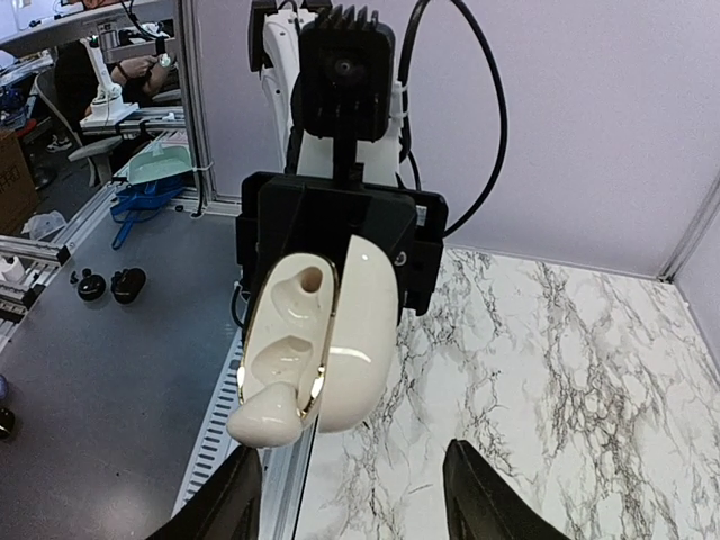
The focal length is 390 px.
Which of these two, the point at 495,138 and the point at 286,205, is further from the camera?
the point at 495,138

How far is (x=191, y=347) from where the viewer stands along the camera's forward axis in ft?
1.56

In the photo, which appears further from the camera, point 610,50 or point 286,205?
point 610,50

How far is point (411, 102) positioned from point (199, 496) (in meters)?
0.60

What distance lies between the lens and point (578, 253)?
70.3cm

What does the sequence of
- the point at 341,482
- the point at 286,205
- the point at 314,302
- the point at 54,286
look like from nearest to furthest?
the point at 314,302, the point at 286,205, the point at 341,482, the point at 54,286

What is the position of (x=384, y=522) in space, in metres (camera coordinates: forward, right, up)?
(0.333, 0.034, -0.257)

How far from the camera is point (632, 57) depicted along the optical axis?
0.44 meters

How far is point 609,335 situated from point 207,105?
2.547 feet

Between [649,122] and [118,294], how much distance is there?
0.91 metres

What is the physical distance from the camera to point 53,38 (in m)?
0.50

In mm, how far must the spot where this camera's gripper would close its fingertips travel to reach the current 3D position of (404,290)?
95

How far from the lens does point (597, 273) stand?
2.094ft

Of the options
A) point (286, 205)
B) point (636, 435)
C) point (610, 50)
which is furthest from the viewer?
point (610, 50)

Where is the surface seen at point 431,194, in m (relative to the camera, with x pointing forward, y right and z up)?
(0.183, 0.039, 0.035)

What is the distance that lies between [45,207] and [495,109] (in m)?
2.69

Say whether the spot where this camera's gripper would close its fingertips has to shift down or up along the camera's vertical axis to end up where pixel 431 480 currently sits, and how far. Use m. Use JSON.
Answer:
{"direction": "down", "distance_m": 0.177}

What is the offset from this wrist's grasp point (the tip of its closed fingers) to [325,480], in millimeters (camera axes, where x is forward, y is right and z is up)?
(271, -27, -171)

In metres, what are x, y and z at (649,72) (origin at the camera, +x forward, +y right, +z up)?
(0.445, 0.488, 0.318)

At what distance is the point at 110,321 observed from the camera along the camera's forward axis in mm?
489

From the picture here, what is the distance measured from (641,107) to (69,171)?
10.639 feet

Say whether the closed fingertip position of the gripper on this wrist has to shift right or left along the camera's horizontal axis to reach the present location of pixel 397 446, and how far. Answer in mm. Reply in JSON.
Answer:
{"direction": "right", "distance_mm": 51}

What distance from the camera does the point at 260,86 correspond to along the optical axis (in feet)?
1.88

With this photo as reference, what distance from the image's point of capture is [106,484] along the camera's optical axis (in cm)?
32.6

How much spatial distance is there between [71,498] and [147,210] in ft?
1.75

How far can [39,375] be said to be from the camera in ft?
1.33
